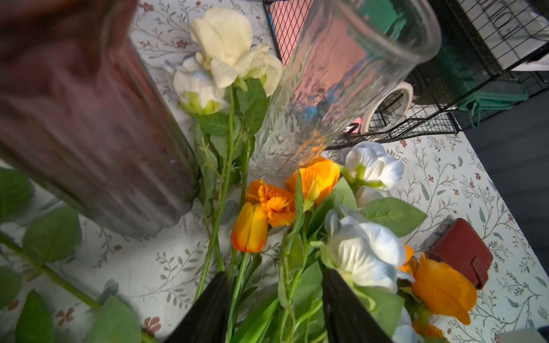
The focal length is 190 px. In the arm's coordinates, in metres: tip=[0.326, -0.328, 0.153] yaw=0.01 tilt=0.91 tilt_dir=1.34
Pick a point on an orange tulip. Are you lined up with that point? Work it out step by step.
Orange tulip: pixel (251, 227)
Where the gripper would land if lowered straight down: (243, 270)
Gap right in the image ~ 0.001 m
Gap up in the image ~ 0.034 m
Image right, in the arm's axes = (cos(yaw), sin(yaw)) = (cos(0.01), sin(0.01)) = (1.000, 0.010)
Image up, in the arm's axes = (-sin(yaw), cos(yaw)) = (-0.010, 1.000)
Move = gap right * image right + gap up * image up = 0.001 * (1.000, 0.010) + 0.034 * (-0.010, 1.000) = (0.001, 0.034) m
Goal = tip + move = (0.326, -0.328) + (0.001, 0.034) = (0.327, -0.294) m
Distance to move = sqrt(0.001**2 + 0.034**2) = 0.034 m
Lined up (within 0.02 m)? 0.034 >= 0.02, so no
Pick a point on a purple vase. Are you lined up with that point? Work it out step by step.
Purple vase: pixel (88, 125)
Where the gripper would land if lowered straight down: (243, 270)
Gap right in the image ~ -0.080 m
Gap up in the image ~ 0.052 m
Image right, in the arm's axes = (cos(yaw), sin(yaw)) = (cos(0.01), sin(0.01)) = (1.000, 0.010)
Image up, in the arm's axes = (-sin(yaw), cos(yaw)) = (-0.010, 1.000)
Move = gap right * image right + gap up * image up = -0.080 * (1.000, 0.010) + 0.052 * (-0.010, 1.000) = (-0.081, 0.051) m
Goal = tip + move = (0.326, -0.328) + (-0.081, 0.051) = (0.245, -0.277) m
Distance to move = sqrt((-0.081)**2 + 0.051**2) = 0.096 m
Lined up (within 0.02 m)? 0.096 >= 0.02, so no
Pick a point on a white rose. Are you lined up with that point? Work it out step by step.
White rose: pixel (365, 250)
Where the gripper would land if lowered straight down: (243, 270)
Gap right in the image ~ 0.084 m
Gap up in the image ~ 0.015 m
Image right, in the arm's axes = (cos(yaw), sin(yaw)) = (cos(0.01), sin(0.01)) = (1.000, 0.010)
Image up, in the arm's axes = (-sin(yaw), cos(yaw)) = (-0.010, 1.000)
Move = gap right * image right + gap up * image up = 0.084 * (1.000, 0.010) + 0.015 * (-0.010, 1.000) = (0.084, 0.016) m
Goal = tip + move = (0.326, -0.328) + (0.084, 0.016) = (0.410, -0.312) m
Distance to move = sqrt(0.084**2 + 0.016**2) = 0.086 m
Lined up (within 0.02 m)? 0.086 >= 0.02, so no
